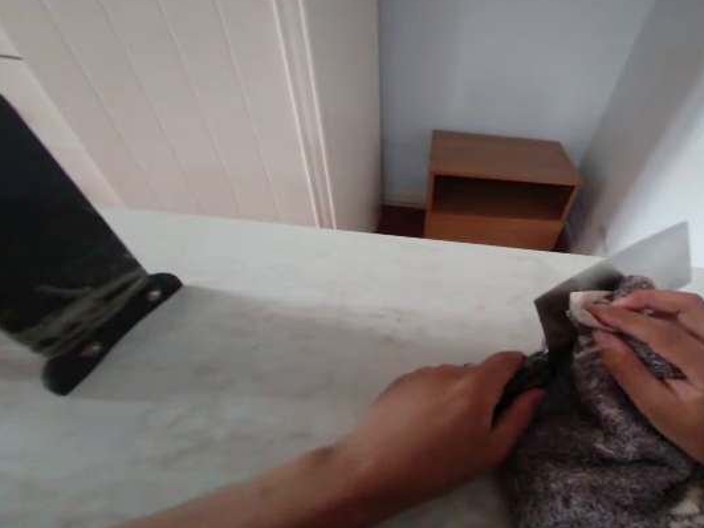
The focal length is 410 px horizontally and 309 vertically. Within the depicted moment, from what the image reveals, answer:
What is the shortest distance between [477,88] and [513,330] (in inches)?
55.41

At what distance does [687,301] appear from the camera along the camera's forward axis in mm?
188

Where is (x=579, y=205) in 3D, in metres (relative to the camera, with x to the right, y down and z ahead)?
(0.819, -0.287, 1.362)

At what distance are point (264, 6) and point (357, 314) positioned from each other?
2.291ft

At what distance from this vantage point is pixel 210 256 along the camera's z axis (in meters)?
0.45

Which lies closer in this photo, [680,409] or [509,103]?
[680,409]

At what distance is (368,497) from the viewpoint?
0.668 ft

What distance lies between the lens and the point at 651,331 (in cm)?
18.9

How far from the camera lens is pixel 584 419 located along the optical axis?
0.760 ft

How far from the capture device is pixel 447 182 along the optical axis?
48.94 inches

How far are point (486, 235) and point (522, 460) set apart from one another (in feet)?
3.92

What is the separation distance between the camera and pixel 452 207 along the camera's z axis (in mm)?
1288

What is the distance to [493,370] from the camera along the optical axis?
0.23 metres

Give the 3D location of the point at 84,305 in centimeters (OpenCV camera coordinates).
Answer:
(-16.0, 3.4, 34.1)

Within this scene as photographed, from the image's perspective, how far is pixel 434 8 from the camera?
1.26m

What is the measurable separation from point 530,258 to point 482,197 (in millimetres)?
889

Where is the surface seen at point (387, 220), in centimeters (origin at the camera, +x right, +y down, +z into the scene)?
(16.3, -27.3, 200.2)

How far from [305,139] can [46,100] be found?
457 mm

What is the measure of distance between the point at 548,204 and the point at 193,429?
1.19 m
